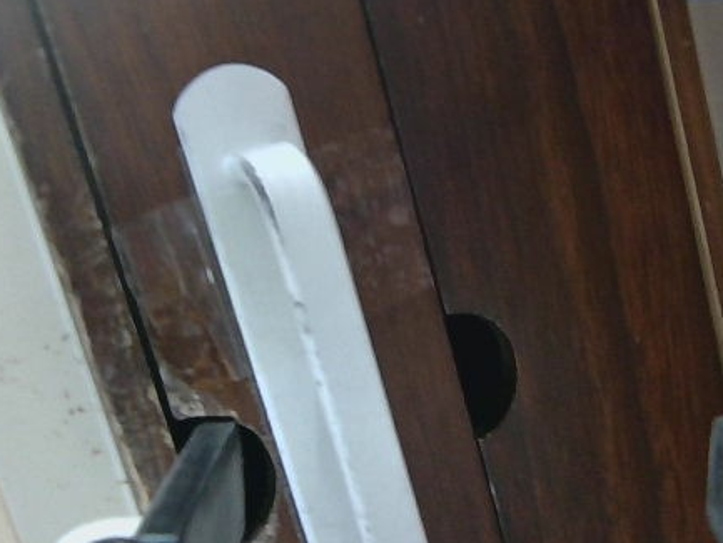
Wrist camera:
In three-dimensional space, how far apart are pixel (665, 542) and pixel (288, 314)? (Unit: cm)
Answer: 15.8 cm
From the camera's point of view, is pixel (647, 373) more than 18 cm away?
Answer: yes
Not the pixel distance, the real one: how far is pixel (273, 485) from pixel (647, 373)? (Unit: cm)
Answer: 12.5 cm
Find the distance between pixel (273, 485) and the camera. (Unit: cm)
Answer: 21.2 cm
Who is nearer to the camera, pixel (665, 542) or pixel (288, 314)?
Answer: pixel (288, 314)
Camera-to-pixel (283, 74) range? (Unit: cm)
Answer: 20.3 cm
What's the depth to pixel (313, 236)? (Unit: cm)
Answer: 17.3 cm
From the camera, how far is pixel (358, 154)? (Unit: cm)
Answer: 21.2 cm
